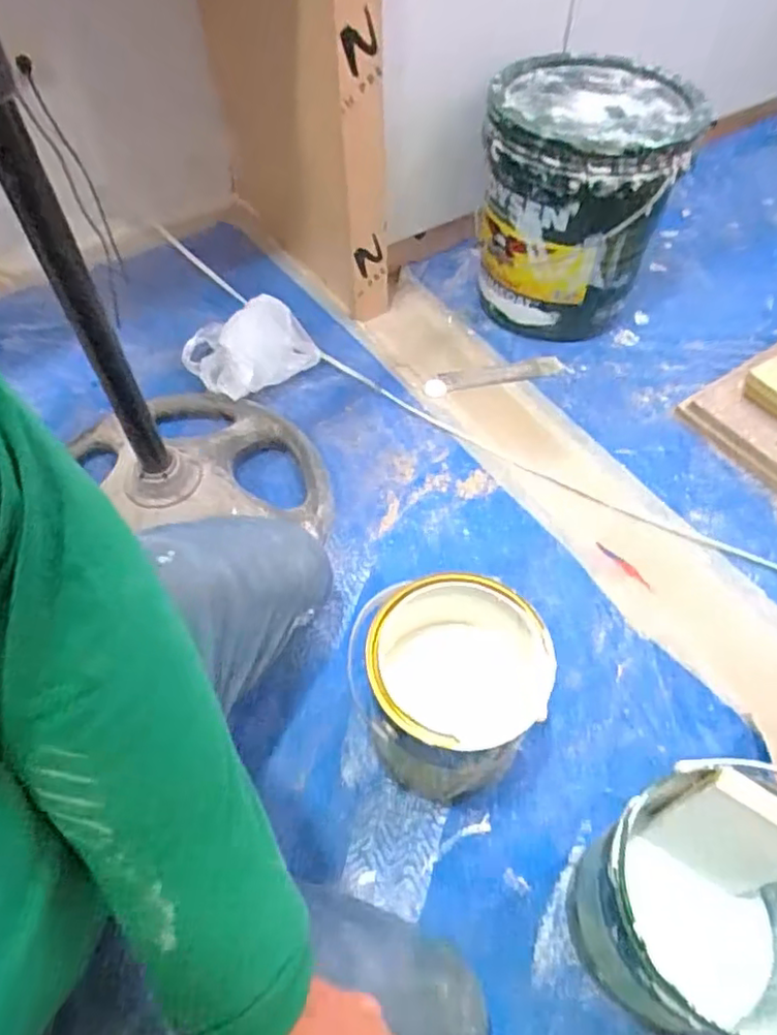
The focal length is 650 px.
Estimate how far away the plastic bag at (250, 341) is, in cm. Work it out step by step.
Edge pixels: (200, 380), (299, 321)
True size ≈ 18.3 cm
Size in the image = √((299 - 200)² + (380 - 321)²) = 115 px
Distance = focal length × true size / size in the image = 650 × 18.3 / 115 = 103.4 cm
